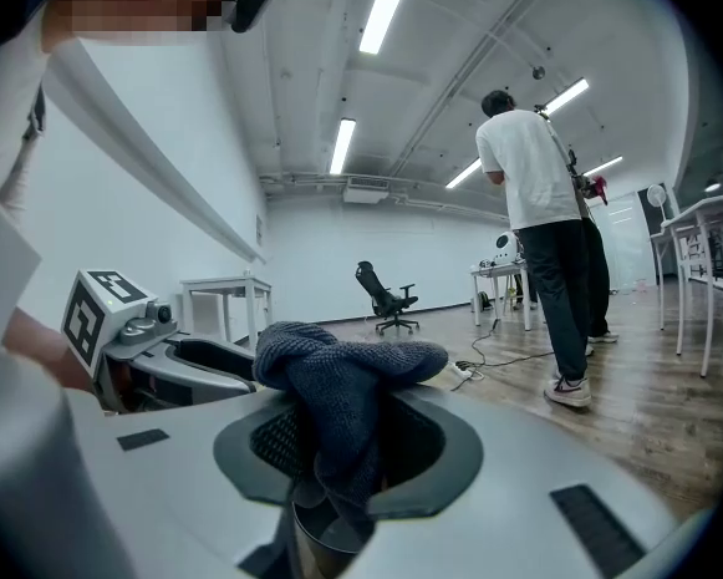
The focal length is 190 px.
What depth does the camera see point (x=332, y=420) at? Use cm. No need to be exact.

7 cm.

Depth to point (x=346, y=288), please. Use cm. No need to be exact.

379 cm.

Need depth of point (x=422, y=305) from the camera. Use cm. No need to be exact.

415 cm.

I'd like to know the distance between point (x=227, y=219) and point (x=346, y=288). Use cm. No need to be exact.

248 cm.

